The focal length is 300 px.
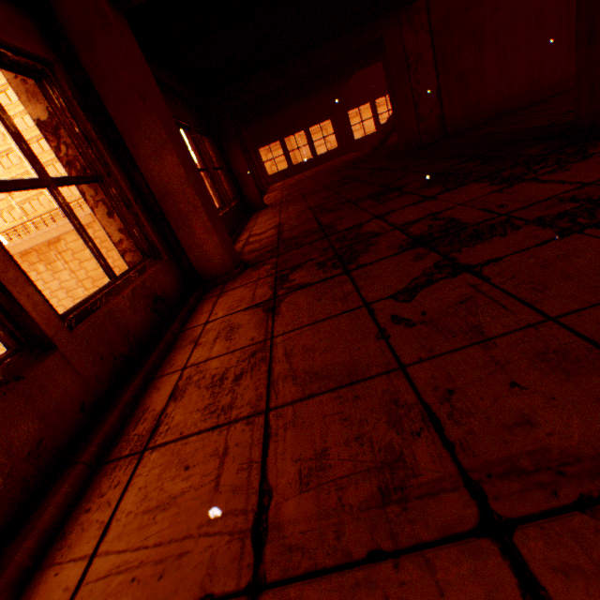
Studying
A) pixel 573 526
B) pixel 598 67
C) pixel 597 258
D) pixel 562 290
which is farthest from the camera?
pixel 598 67

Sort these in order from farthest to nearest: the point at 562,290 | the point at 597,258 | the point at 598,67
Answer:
1. the point at 598,67
2. the point at 597,258
3. the point at 562,290

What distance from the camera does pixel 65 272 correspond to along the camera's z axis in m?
38.6

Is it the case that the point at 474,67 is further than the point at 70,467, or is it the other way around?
the point at 474,67

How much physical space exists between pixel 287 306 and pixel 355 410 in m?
1.06

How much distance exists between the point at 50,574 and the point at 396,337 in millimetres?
1424

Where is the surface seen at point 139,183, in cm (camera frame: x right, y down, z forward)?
(-144, -104, 269)

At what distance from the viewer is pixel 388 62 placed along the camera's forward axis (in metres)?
6.50

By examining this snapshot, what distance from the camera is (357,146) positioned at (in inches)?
635

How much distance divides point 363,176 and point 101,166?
16.7 ft

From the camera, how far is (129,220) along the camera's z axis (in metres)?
2.55

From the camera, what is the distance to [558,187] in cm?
210

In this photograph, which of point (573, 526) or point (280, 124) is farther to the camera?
point (280, 124)

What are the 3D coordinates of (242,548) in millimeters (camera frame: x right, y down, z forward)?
(-151, 651, 785)

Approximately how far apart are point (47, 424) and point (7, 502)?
11.3 inches

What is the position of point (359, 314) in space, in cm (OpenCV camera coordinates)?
(31, 8, 159)

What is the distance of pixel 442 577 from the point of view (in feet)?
1.98

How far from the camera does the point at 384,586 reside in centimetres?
62

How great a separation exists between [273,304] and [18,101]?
57.2 metres

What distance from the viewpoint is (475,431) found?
2.73ft

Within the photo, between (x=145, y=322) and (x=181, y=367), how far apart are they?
59 centimetres

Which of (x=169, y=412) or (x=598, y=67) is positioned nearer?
(x=169, y=412)

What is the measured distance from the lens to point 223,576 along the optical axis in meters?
0.75
